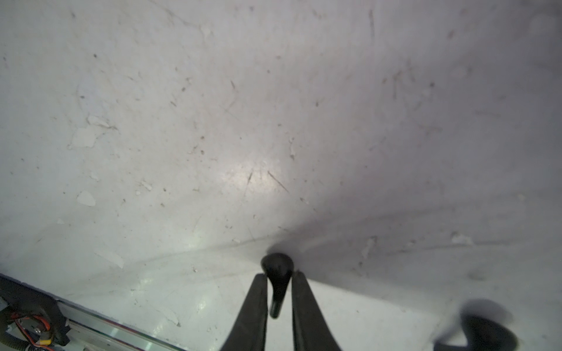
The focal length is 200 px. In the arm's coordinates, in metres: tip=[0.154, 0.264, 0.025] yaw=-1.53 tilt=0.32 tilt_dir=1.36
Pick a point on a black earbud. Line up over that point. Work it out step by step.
Black earbud: at (277, 267)
Going straight down, the gripper lands at: (277, 274)
Gap right in the image: about -0.001 m
Gap up in the image: about 0.002 m
Image right, in the arm's axes = (cos(yaw), sin(yaw)) = (cos(-1.53), sin(-1.53)) = (0.041, -0.999)
Image up, in the arm's axes = (-sin(yaw), cos(yaw)) = (0.999, 0.041)
Move = gap right * image right + gap up * image up = -0.001 * (0.041, -0.999) + 0.002 * (0.999, 0.041) = (0.002, 0.001) m
Goal = tip + move = (0.154, 0.264) + (0.002, 0.001) = (0.156, 0.265) m
Length of the move = sqrt(0.002^2 + 0.001^2) = 0.002 m
Already lined up (within 0.02 m)? 0.002 < 0.02, so yes
